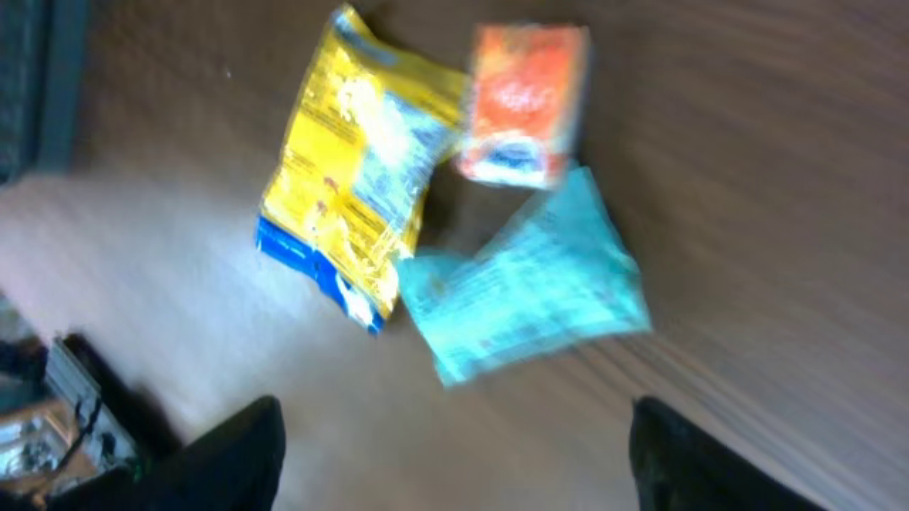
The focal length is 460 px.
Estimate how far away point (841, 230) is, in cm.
19.0
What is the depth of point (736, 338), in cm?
21.2
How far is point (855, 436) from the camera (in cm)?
19.5
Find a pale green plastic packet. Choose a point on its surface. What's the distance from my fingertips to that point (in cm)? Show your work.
Where the fingertips would meet: at (449, 423), depth ≈ 9.5 cm
Pale green plastic packet: at (509, 304), depth ≈ 21.4 cm
Forward = object depth - fingertip depth = 21.4 - 9.5 = 11.9 cm
Right of the fingertips ≈ 2.7 cm
Down from the fingertips ≈ -1.1 cm
Distance = sqrt(forward^2 + right^2 + down^2) = sqrt(11.9^2 + 2.7^2 + (-1.1)^2) = 12.3 cm
